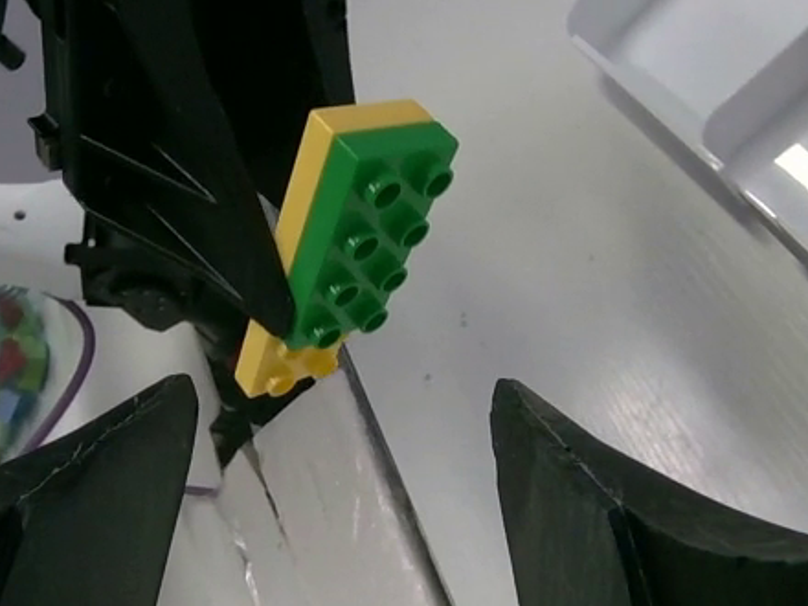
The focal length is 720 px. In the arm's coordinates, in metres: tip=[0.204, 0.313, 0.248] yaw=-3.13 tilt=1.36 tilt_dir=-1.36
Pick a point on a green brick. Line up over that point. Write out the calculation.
Green brick: at (382, 177)
Going straight down, the gripper lands at: (720, 505)
Gap right in the picture ≈ 0.013 m, after correcting for the viewing angle (in raw pixels, the point is left of the landing spot)
Gap up in the picture ≈ 0.046 m
Picture right, in the arm's axes = (cos(yaw), sin(yaw)) = (cos(-3.13), sin(-3.13)) = (-1.000, -0.012)
Picture up, in the arm's axes = (-sin(yaw), cos(yaw)) = (0.012, -1.000)
Move = gap right * picture right + gap up * picture up = 0.013 * (-1.000, -0.012) + 0.046 * (0.012, -1.000) = (-0.012, -0.046) m
Goal = tip + move = (0.204, 0.313) + (-0.012, -0.046) = (0.192, 0.267) m
Distance to move = sqrt((-0.012)^2 + (-0.046)^2) = 0.048 m
Lined up already (within 0.02 m)? 0.048 >= 0.02, so no
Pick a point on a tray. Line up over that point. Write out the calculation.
Tray: at (722, 21)
Going straight down, the gripper lands at: (720, 505)
Gap right in the picture ≈ 0.048 m
Gap up in the picture ≈ 0.232 m
Picture right, in the arm's axes = (cos(yaw), sin(yaw)) = (cos(-3.13), sin(-3.13)) = (-1.000, -0.012)
Picture up, in the arm's axes = (-sin(yaw), cos(yaw)) = (0.012, -1.000)
Move = gap right * picture right + gap up * picture up = 0.048 * (-1.000, -0.012) + 0.232 * (0.012, -1.000) = (-0.045, -0.233) m
Goal = tip + move = (0.204, 0.313) + (-0.045, -0.233) = (0.159, 0.080) m
Distance to move = sqrt((-0.045)^2 + (-0.233)^2) = 0.237 m
Lined up already (within 0.02 m)? 0.237 >= 0.02, so no
